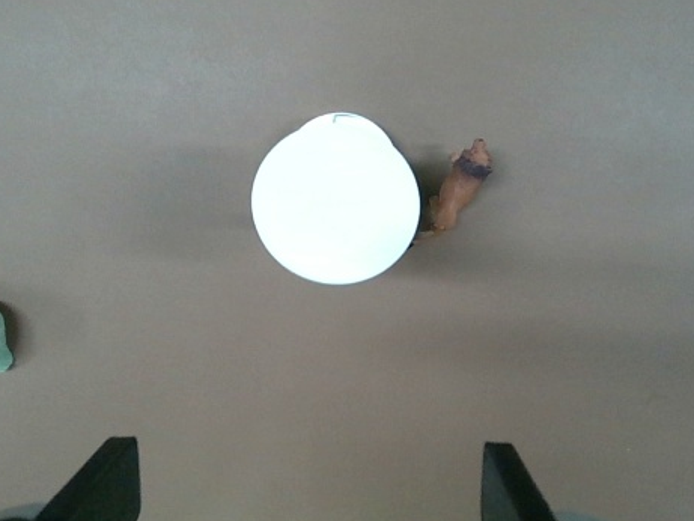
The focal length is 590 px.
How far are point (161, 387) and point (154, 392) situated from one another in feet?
0.03

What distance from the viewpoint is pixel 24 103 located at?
0.60 m

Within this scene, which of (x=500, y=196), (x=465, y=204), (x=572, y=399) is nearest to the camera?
(x=465, y=204)

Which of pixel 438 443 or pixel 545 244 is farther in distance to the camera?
pixel 438 443

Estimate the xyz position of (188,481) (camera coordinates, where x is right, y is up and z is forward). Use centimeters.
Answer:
(-18.3, -25.6, 67.7)

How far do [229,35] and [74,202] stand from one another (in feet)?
0.79

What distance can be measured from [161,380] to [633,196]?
21.72 inches

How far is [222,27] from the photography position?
1.926 feet

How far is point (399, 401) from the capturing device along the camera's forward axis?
0.66 metres

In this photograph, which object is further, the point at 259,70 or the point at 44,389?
the point at 44,389

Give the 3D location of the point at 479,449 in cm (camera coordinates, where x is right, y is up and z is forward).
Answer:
(15.2, -21.6, 66.8)

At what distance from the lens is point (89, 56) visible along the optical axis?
59.2 centimetres

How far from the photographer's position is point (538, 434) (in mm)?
664

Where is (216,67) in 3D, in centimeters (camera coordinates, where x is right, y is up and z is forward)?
(-13.4, 19.8, 59.4)

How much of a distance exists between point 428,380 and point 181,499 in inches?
12.62

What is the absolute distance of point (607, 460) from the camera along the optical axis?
67.0cm

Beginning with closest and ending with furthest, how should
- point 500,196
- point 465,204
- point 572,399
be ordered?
point 465,204, point 500,196, point 572,399

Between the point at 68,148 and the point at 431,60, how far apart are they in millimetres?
388

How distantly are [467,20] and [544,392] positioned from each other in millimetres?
410

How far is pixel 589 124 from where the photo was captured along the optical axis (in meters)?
0.60

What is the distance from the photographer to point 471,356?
0.65 metres

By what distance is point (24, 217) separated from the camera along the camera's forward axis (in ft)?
2.04
